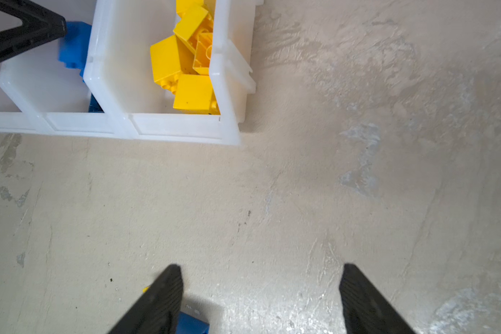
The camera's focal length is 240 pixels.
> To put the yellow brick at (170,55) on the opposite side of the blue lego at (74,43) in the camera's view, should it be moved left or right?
Left
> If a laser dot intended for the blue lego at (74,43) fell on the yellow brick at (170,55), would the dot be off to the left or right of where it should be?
Right
